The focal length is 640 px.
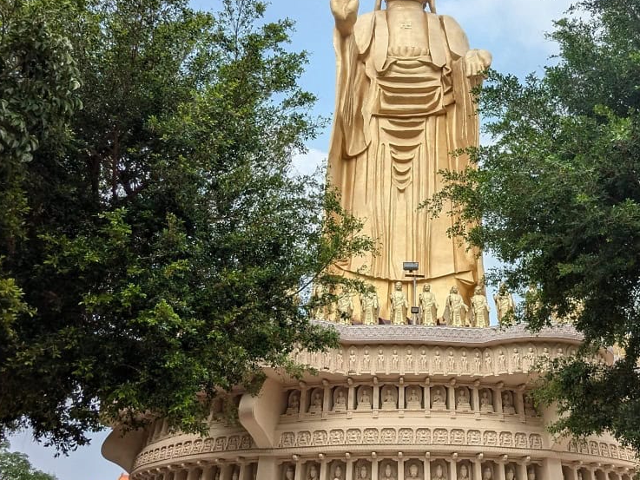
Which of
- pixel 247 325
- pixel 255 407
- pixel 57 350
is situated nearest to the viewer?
pixel 57 350

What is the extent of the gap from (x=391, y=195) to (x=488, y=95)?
32.9ft

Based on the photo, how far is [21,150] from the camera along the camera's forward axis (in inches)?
229

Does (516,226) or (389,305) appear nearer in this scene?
(516,226)

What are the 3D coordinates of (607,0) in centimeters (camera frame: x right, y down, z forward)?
(409, -342, 868)

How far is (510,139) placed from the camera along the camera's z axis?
26.9ft

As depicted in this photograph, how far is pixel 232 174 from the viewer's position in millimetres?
8226

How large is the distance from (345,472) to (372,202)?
8373mm

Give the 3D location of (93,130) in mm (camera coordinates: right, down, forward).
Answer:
(-2612, -1288, 7954)

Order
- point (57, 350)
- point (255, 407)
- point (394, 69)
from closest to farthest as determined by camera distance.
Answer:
point (57, 350)
point (255, 407)
point (394, 69)

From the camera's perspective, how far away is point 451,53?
19.7m

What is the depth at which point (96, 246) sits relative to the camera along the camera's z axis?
6882 mm

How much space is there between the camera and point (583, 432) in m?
8.29

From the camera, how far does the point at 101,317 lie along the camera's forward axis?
6966 millimetres

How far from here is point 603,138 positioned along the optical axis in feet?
21.8

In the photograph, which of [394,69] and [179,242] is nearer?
[179,242]

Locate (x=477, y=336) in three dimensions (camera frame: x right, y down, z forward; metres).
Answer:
(3.22, 1.96, 12.86)

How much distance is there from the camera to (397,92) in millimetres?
19566

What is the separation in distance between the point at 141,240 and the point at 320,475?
7073 millimetres

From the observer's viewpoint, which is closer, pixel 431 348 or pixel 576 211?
pixel 576 211

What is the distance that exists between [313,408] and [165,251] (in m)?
6.99

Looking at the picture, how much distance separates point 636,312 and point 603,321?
48 centimetres

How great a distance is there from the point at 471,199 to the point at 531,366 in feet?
16.9
